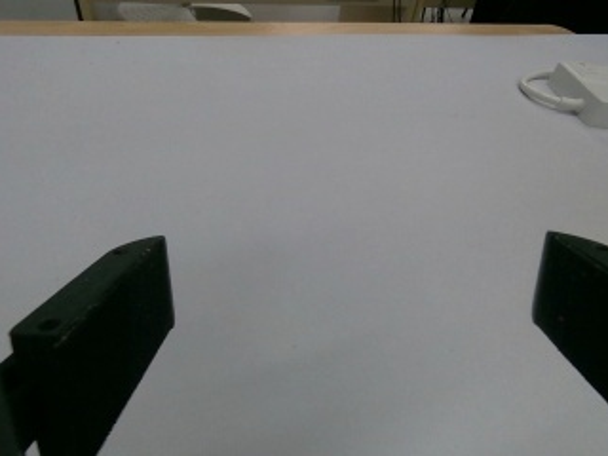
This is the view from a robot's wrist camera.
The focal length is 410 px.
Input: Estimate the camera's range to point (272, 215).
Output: Around 23.3 centimeters.
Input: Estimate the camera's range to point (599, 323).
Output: Around 7.8 centimeters.
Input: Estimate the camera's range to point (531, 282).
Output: Around 21.9 centimeters.
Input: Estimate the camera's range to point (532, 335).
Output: Around 19.4 centimeters.
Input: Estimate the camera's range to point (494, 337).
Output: Around 19.1 centimeters.
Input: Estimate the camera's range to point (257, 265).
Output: Around 20.7 centimeters.
